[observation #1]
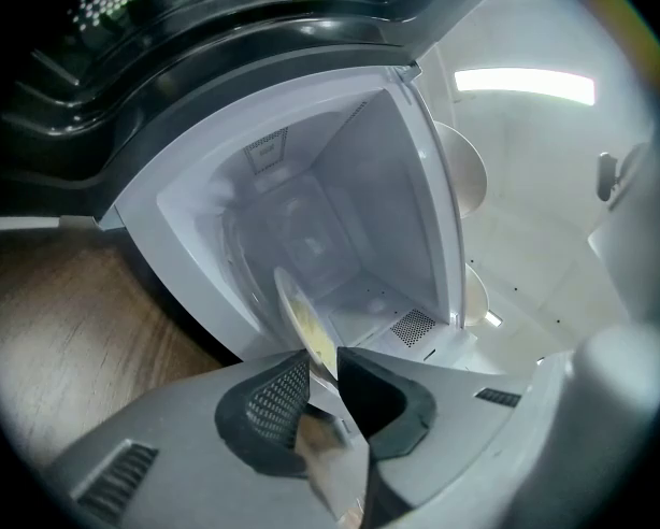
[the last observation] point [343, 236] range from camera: 371 mm
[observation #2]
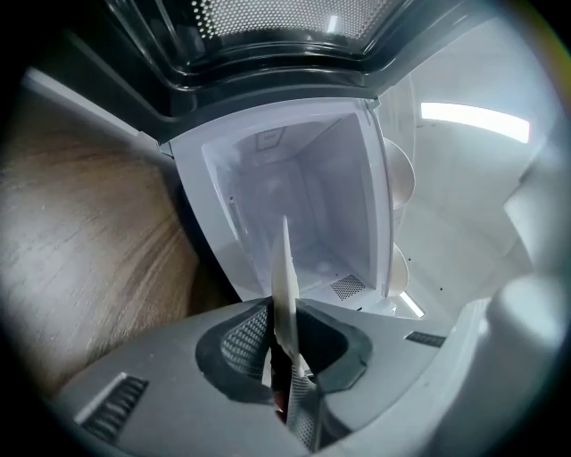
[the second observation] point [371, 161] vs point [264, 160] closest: point [371, 161]
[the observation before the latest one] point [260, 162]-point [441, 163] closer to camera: point [441, 163]
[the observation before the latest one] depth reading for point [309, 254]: 366 mm
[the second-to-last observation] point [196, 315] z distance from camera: 86 mm
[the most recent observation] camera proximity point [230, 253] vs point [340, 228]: point [230, 253]
